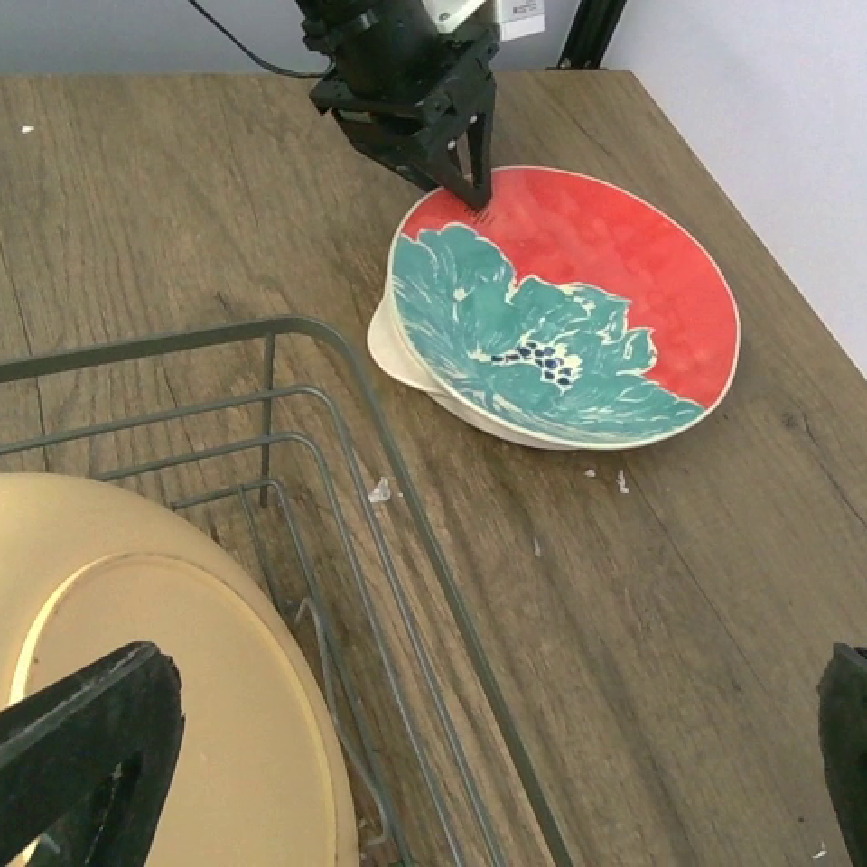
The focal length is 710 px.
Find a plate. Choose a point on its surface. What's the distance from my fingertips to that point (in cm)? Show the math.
Where the fingertips would meet: at (501, 687), depth ≈ 9.5 cm
Plate: at (562, 311), depth ≈ 43.0 cm
Ahead = object depth − fingertip depth = 43.0 − 9.5 = 33.5 cm
Right of the fingertips ≈ 4.3 cm
Down from the fingertips ≈ -10.9 cm
Distance = √(ahead² + right² + down²) = √(33.5² + 4.3² + (-10.9)²) = 35.5 cm
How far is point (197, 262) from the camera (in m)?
0.408
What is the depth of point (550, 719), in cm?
32.6
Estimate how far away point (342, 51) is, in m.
0.349
